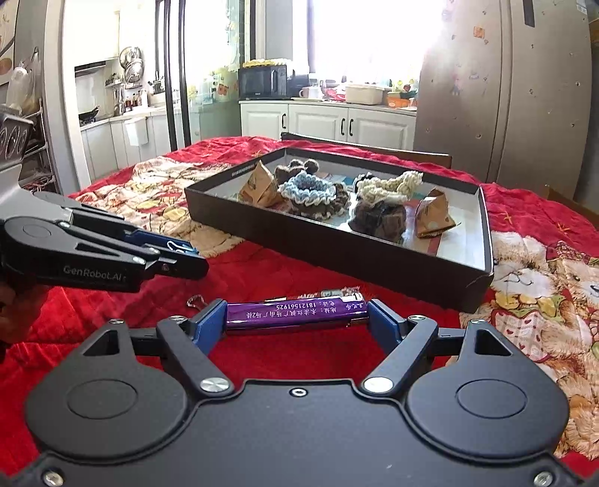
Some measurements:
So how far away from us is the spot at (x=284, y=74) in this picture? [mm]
The camera is 1725 millimetres from the spot at (x=284, y=74).
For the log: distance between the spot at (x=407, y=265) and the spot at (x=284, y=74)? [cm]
I'd say 192.1 centimetres.
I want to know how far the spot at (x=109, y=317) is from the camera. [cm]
The depth is 17.8 centimetres.
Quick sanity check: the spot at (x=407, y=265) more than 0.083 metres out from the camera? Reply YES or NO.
YES
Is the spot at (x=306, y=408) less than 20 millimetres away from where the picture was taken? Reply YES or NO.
NO
